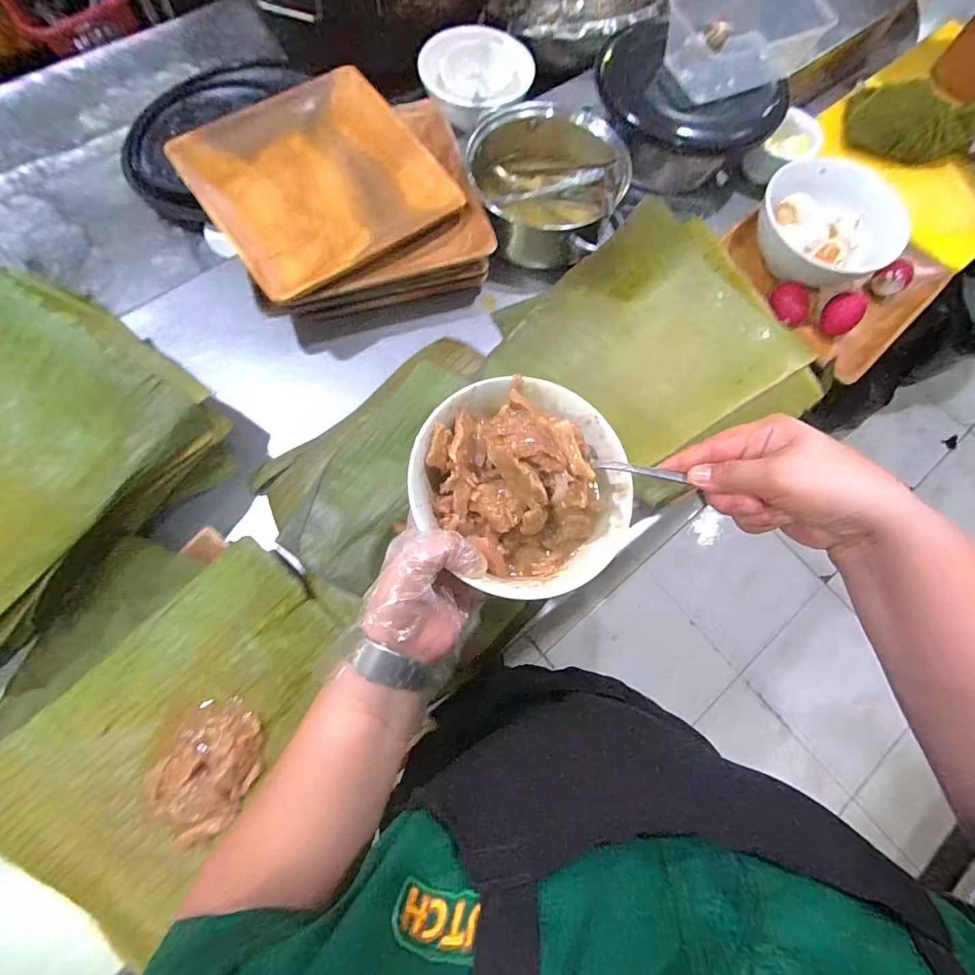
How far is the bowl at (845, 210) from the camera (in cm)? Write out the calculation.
Endpoints: (756, 225), (910, 225)
True span ≈ 19.1 cm
Span in the image = 910 − 756 = 154 px
Focal length ≈ 450 px
Depth = focal length × true span ÷ span in the image = 450 × 19.1 ÷ 154 = 55.8 cm
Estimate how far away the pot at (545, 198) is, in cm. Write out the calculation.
Endpoints: (545, 101), (545, 270)
True span ≈ 21.1 cm
Span in the image = 270 − 101 = 169 px
Depth = focal length × true span ÷ span in the image = 450 × 21.1 ÷ 169 = 56.2 cm
